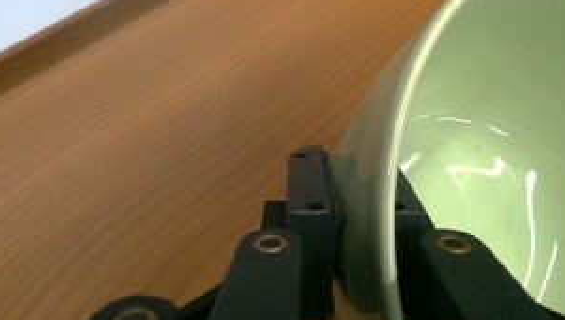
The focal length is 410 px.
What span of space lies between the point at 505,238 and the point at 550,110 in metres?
0.053

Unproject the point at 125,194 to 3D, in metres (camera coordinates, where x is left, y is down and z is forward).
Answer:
(0.058, 0.013, 0.153)

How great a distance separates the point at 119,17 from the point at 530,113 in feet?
0.549

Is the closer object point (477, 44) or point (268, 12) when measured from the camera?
point (477, 44)

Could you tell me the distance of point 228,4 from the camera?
0.600 feet

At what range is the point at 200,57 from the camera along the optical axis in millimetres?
173

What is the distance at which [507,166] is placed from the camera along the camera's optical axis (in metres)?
0.163

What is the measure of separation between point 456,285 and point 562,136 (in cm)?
13.1

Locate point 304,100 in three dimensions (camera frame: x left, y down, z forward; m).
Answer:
(-0.010, -0.026, 0.180)

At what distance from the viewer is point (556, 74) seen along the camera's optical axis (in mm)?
140

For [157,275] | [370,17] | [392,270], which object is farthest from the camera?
[370,17]

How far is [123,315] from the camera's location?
6.1 centimetres

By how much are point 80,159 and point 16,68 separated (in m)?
0.040

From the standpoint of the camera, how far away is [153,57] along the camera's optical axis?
0.168m

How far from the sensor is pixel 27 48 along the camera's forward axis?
149 millimetres

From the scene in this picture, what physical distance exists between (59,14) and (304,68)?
0.334 ft

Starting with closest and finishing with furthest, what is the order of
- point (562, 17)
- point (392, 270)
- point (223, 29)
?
point (392, 270) < point (562, 17) < point (223, 29)

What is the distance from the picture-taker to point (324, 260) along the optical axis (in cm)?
8.0

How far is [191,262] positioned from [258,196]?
36mm

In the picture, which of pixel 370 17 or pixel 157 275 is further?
pixel 370 17

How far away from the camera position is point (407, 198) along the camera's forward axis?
83 millimetres

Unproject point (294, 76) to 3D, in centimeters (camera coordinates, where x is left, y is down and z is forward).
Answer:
(-0.6, -3.7, 18.2)
